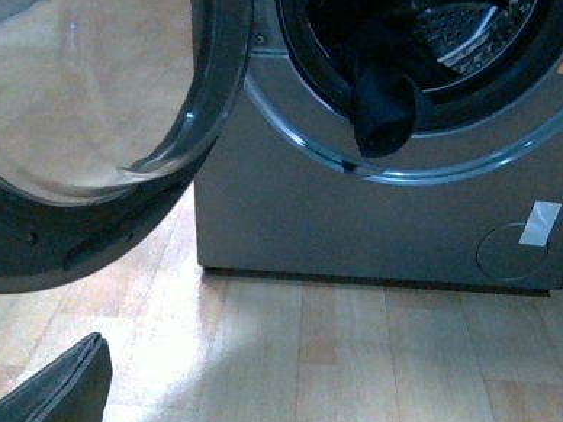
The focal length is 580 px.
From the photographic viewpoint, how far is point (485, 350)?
2.906ft

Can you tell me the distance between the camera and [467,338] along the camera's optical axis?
907mm

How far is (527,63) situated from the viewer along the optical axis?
82.1 centimetres

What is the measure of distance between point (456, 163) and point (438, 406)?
0.364m

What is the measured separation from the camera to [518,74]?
32.67 inches

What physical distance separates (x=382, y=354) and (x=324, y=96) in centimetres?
39.5

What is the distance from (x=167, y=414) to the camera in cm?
74.8

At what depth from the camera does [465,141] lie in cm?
87.1

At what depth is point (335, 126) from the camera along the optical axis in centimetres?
86.8

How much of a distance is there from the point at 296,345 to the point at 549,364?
38.7 cm

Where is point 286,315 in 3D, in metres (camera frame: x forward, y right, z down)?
(0.929, 0.008, 0.169)

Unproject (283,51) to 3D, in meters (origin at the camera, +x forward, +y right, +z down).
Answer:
(0.808, 0.003, -0.217)

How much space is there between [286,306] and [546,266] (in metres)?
0.455

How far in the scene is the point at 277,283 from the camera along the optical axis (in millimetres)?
1002

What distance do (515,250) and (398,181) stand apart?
0.248 meters

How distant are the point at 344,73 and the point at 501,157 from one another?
0.881 ft

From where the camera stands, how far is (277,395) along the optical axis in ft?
2.578

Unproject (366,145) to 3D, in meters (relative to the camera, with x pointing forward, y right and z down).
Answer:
(0.833, 0.121, -0.092)
